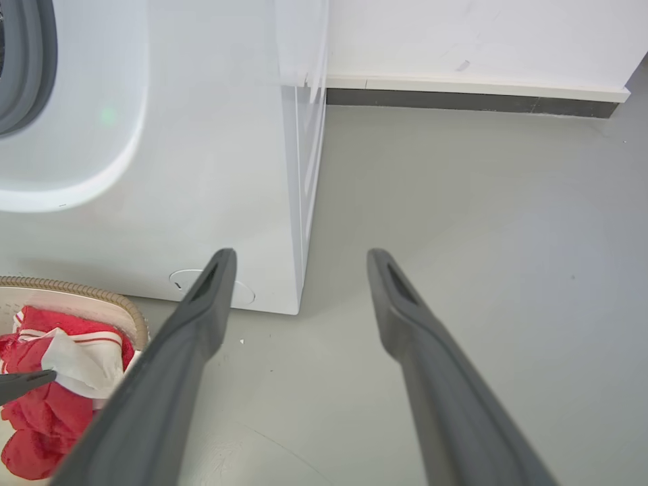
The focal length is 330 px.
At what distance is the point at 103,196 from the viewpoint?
0.960 feet

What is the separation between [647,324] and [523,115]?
529mm

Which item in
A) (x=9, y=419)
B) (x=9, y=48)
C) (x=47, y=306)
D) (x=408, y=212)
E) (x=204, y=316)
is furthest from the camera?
(x=408, y=212)

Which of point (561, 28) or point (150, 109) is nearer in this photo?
point (150, 109)

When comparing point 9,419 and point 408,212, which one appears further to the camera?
point 408,212

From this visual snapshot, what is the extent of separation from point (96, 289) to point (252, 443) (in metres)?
0.270

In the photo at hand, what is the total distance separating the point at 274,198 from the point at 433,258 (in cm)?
38.4

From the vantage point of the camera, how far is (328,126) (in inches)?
32.04

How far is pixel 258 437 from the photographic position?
42.1cm

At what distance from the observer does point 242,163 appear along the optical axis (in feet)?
0.824

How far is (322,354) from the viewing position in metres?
0.486

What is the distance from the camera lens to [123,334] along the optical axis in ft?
1.354

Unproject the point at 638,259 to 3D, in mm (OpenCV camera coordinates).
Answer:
(533, 28, 588)

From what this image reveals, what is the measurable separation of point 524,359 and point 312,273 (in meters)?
0.331

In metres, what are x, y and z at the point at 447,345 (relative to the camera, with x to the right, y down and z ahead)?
(0.028, 0.024, 0.079)

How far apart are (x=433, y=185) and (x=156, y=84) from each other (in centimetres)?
58.6

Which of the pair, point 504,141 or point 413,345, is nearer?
point 413,345

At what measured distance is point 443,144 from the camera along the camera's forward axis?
2.506 ft

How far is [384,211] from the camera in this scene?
2.128 feet

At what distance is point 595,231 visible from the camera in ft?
2.040

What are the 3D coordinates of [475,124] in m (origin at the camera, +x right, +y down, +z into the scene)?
(0.356, -0.281, 0.807)

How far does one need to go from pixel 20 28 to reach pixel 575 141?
95.8cm

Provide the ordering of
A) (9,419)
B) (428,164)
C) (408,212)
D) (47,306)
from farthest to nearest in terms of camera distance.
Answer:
(428,164) > (408,212) > (47,306) > (9,419)
